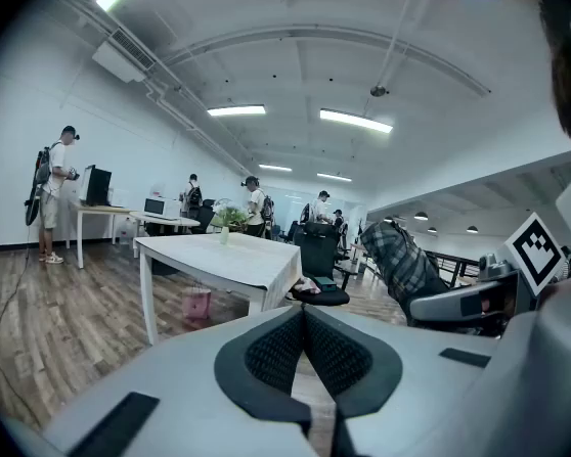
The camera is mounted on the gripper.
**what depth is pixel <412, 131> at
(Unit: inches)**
That's 110.2 in.

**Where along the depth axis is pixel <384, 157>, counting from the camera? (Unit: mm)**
Its depth is about 4753 mm.

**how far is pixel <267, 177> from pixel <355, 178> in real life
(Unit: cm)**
It's about 403.4 cm.

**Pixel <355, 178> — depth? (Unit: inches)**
It's about 249.8 in away.

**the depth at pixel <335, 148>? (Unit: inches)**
Roughly 211.7 in.

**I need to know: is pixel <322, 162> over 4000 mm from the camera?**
Yep

